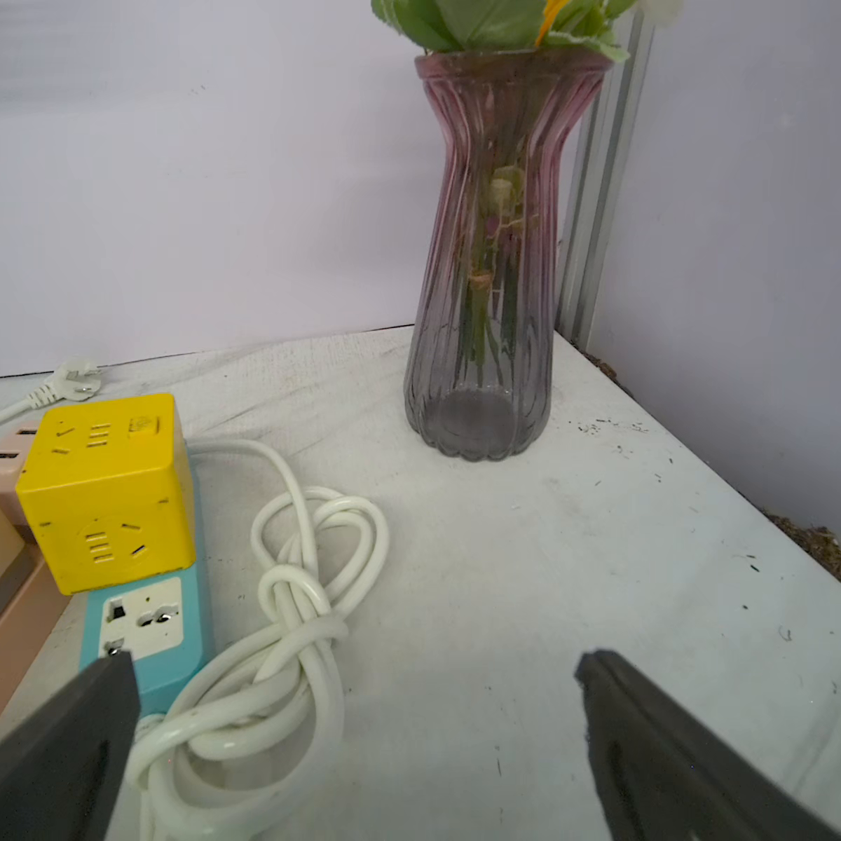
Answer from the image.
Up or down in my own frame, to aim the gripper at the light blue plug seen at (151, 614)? down
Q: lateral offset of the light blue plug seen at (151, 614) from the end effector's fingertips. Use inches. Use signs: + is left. +3.5
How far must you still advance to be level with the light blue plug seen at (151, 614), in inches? 3.3
